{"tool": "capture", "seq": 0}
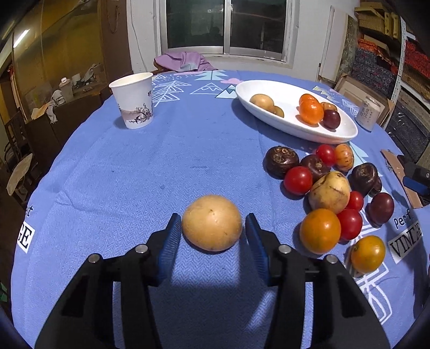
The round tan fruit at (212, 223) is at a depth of 10 cm.
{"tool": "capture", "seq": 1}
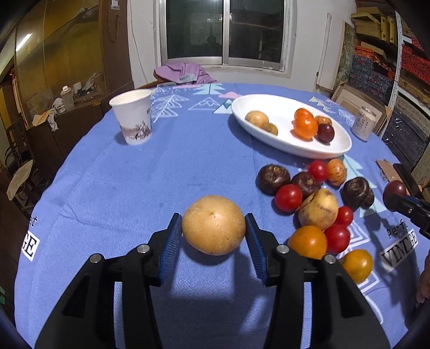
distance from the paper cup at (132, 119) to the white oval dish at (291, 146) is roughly 24 cm
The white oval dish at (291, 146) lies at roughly 20 cm from the camera.
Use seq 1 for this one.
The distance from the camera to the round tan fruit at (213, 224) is 10 cm.
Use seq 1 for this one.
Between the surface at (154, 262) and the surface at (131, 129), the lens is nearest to the surface at (154, 262).
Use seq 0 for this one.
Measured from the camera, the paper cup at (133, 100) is 21 cm away.
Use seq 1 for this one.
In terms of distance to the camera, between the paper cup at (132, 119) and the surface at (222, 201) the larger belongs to the paper cup at (132, 119).
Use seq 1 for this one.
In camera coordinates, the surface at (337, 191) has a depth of 19 cm.
